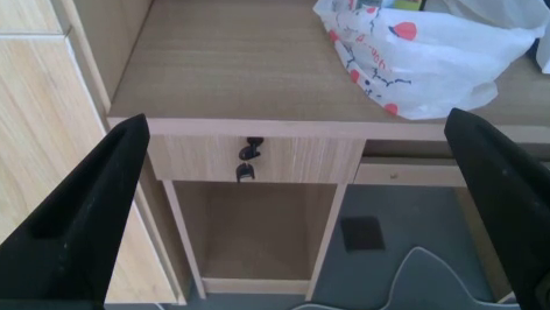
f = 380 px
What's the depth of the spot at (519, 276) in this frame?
3.8in, roughly.
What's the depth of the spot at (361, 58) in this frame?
18.8in, roughly.
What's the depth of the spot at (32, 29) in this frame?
14.2in, roughly.
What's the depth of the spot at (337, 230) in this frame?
45.4in, roughly.
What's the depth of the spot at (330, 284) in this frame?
41.8in, roughly.
